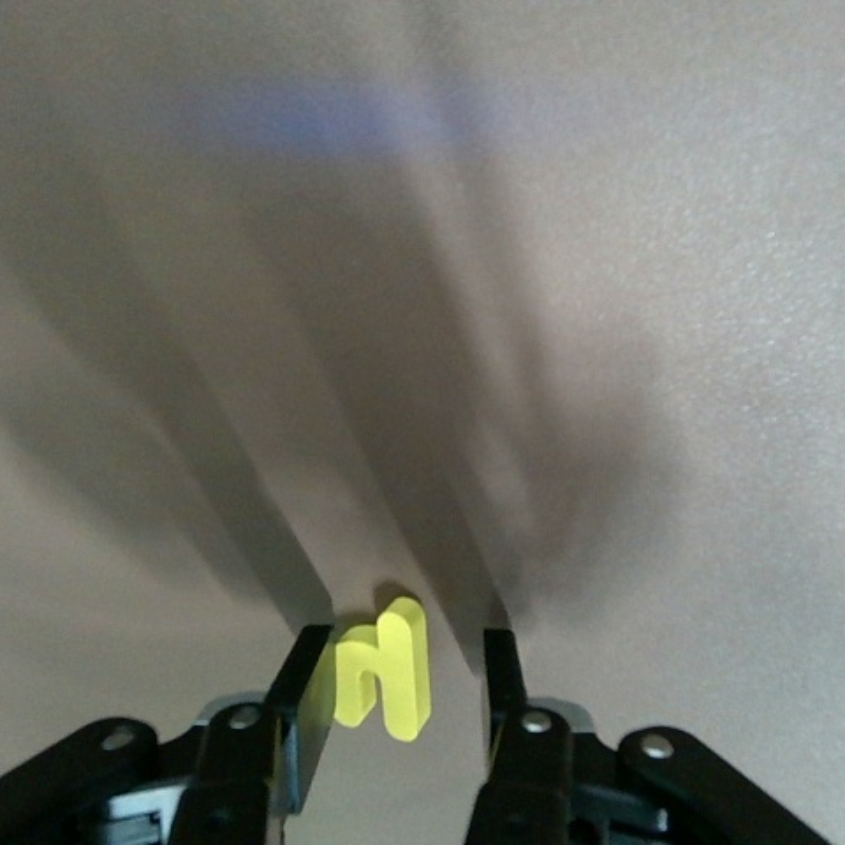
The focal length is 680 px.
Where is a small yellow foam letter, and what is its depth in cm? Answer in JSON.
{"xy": [388, 650], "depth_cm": 15.2}
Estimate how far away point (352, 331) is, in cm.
12.6
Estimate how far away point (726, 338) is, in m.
0.117
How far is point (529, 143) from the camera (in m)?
0.107
